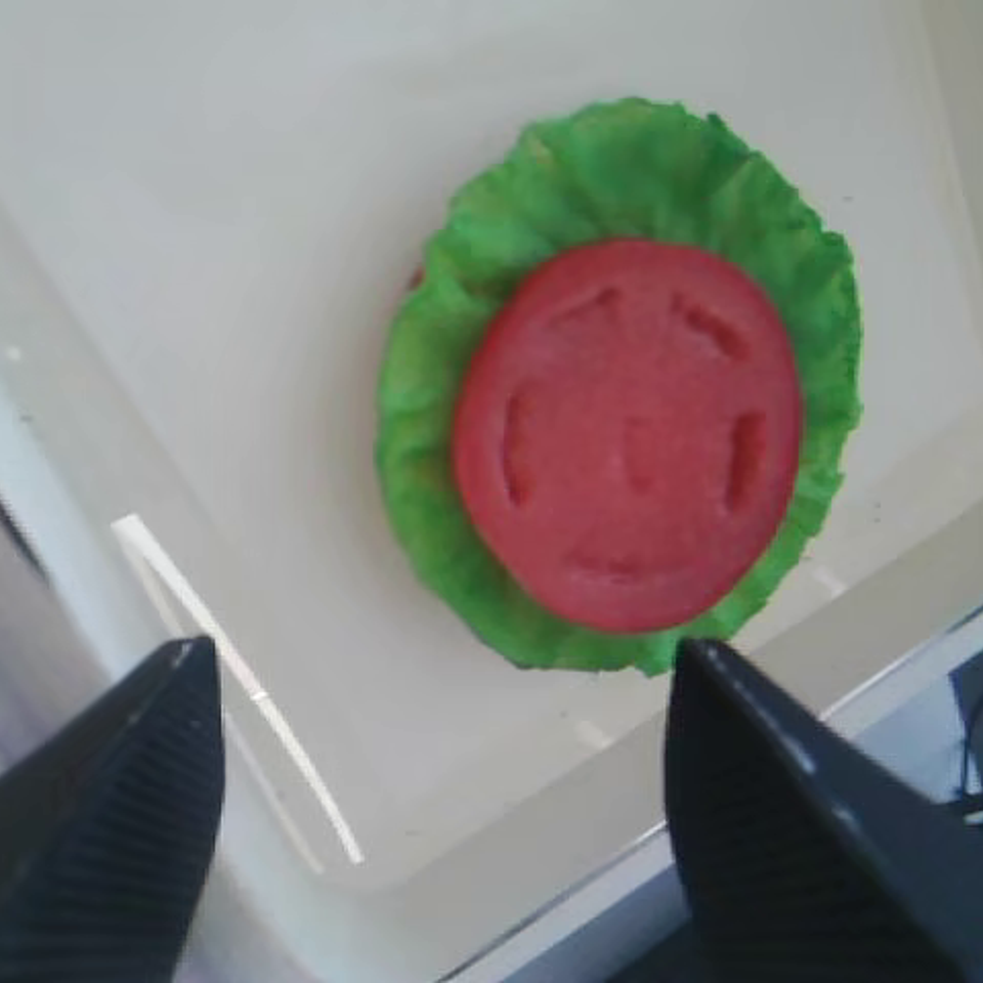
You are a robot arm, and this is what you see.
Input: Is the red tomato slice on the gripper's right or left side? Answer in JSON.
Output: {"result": "right"}
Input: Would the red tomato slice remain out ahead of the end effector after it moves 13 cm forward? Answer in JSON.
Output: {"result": false}
